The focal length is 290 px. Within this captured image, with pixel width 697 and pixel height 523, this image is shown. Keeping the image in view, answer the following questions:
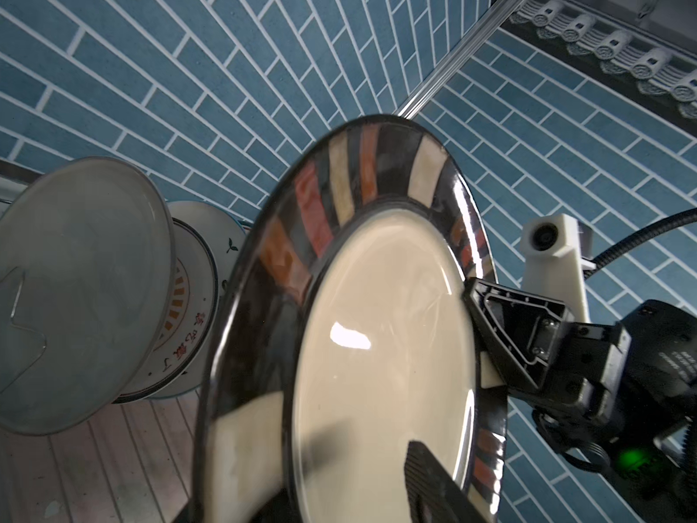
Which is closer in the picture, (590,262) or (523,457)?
(590,262)

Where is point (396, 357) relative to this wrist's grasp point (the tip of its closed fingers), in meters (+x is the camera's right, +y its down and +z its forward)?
(0.031, -0.015, 0.051)

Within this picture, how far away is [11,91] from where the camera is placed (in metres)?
0.34

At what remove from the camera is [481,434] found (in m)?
0.18

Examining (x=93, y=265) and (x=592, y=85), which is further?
(x=592, y=85)

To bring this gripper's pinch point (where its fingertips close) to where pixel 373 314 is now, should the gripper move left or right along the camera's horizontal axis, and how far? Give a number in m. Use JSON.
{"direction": "right", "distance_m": 0.018}

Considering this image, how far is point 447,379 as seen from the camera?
17.3cm

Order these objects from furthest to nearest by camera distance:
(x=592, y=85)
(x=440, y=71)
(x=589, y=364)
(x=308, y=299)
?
(x=440, y=71) > (x=592, y=85) > (x=589, y=364) > (x=308, y=299)

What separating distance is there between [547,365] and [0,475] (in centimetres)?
29.9

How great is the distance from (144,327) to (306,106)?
55.0 cm

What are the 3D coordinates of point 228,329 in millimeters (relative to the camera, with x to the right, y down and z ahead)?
(-25, 13, 58)

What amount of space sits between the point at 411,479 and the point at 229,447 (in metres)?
0.06

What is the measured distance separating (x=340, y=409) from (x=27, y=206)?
1.062 feet

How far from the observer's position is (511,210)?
698mm

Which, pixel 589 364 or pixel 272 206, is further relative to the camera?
pixel 589 364

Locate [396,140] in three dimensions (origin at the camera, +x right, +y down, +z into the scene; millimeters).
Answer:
(18, -45, 124)

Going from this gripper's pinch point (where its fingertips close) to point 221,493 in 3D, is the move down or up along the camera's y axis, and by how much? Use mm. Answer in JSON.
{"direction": "up", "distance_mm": 16}

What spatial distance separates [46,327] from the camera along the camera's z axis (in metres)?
0.21

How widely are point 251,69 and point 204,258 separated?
1.195 ft

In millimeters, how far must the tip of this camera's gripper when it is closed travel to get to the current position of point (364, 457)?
35

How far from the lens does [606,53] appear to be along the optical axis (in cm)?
69.3

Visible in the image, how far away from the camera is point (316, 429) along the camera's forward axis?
0.09m

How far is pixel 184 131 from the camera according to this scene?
1.636 feet

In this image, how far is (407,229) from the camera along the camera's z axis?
145mm

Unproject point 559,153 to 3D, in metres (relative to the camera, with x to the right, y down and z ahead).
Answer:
(0.447, -0.212, 0.688)

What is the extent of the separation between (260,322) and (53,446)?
31.4 cm

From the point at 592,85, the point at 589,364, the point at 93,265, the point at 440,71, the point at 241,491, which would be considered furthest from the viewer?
the point at 440,71
